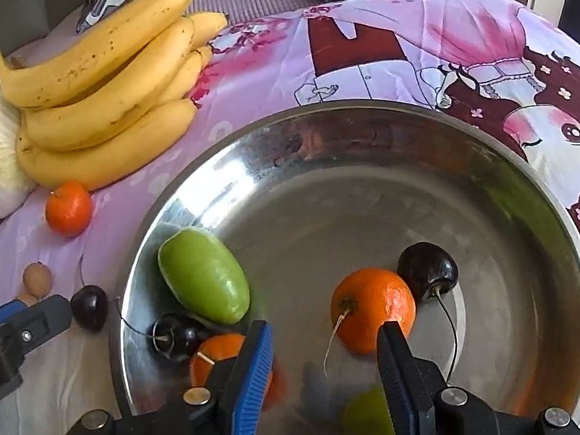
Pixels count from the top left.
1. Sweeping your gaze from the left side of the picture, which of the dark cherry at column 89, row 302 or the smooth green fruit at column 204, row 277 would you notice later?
the smooth green fruit
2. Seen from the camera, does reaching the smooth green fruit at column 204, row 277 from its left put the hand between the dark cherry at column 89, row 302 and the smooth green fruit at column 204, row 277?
yes
